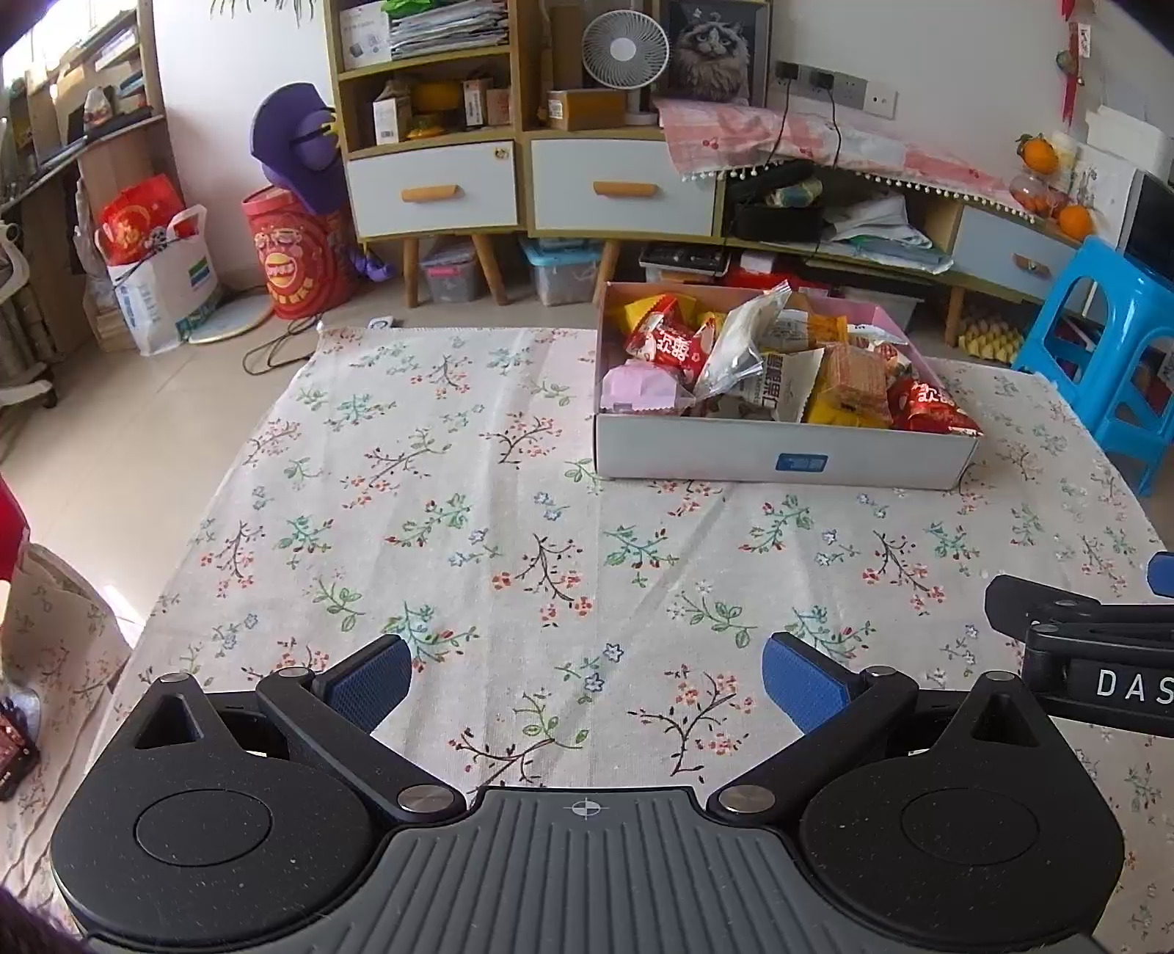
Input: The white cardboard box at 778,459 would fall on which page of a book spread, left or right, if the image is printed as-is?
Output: right
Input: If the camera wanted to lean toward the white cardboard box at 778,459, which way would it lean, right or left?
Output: right
